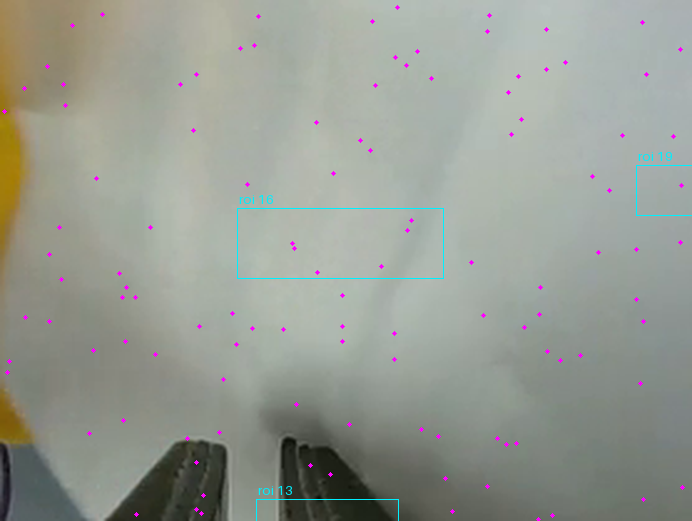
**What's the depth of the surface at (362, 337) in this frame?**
~13.2 centimetres

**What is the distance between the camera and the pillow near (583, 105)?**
~9.7 centimetres

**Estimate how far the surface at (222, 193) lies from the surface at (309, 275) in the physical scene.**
~2.1 centimetres

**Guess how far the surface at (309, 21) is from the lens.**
~12.1 centimetres

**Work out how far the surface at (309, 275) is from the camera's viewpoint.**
~13.8 centimetres

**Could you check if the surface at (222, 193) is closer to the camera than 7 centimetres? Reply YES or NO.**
NO

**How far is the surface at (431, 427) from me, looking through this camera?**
~12.7 centimetres

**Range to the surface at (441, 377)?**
~12.3 centimetres

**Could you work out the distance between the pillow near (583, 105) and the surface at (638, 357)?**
~2.6 centimetres

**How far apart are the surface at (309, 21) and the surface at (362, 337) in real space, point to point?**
~4.1 centimetres

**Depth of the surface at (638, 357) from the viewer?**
~10.2 centimetres

